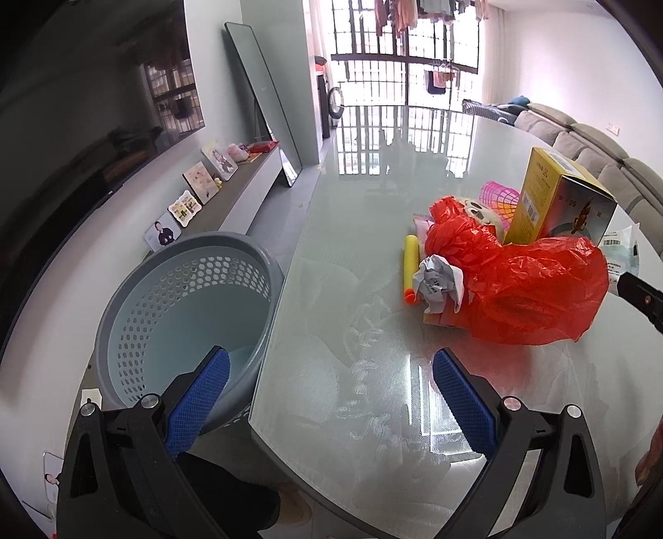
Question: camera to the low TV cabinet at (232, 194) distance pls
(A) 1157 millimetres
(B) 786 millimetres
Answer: (A) 1157 millimetres

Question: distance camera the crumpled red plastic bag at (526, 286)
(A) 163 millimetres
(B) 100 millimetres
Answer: (B) 100 millimetres

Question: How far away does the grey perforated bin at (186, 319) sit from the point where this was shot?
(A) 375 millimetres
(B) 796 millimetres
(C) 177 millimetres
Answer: (A) 375 millimetres

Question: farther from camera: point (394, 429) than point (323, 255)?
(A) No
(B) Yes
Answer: (A) No

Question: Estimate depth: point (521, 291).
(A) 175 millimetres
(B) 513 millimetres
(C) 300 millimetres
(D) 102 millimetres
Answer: (D) 102 millimetres

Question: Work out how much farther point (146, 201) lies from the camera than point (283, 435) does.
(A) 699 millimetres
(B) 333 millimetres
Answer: (A) 699 millimetres

